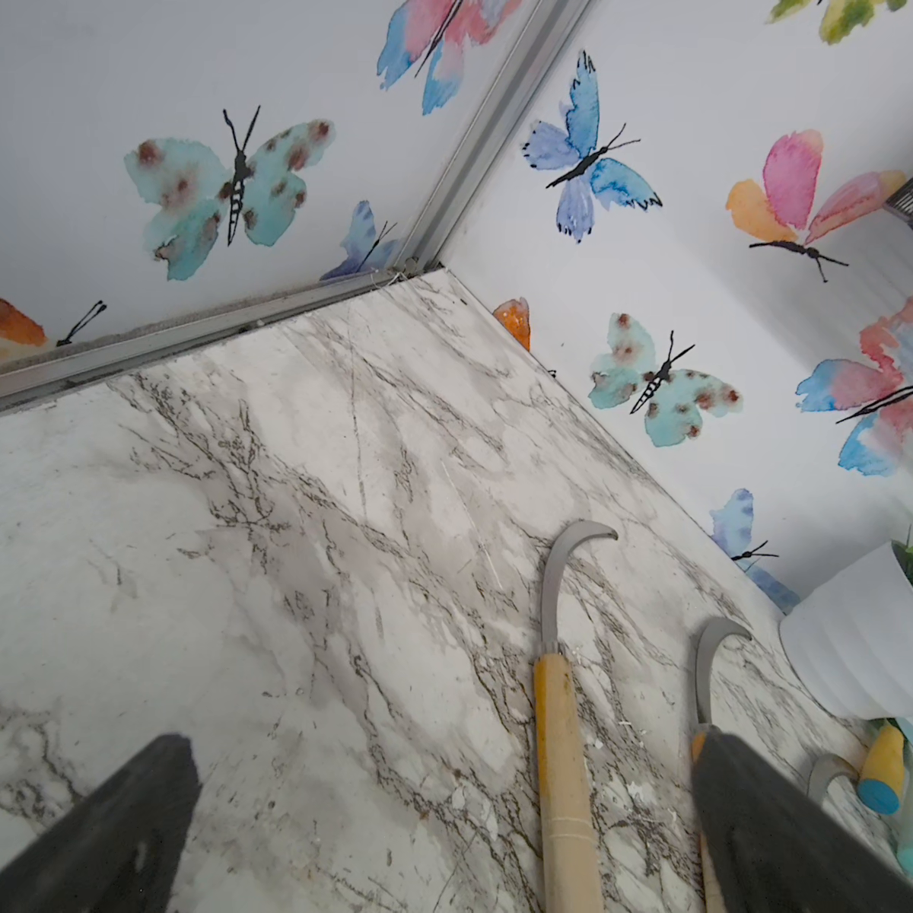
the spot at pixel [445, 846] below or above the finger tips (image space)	below
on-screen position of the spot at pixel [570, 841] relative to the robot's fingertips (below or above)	below
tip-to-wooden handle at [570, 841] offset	right 5.7 cm, down 14.9 cm, forward 6.7 cm
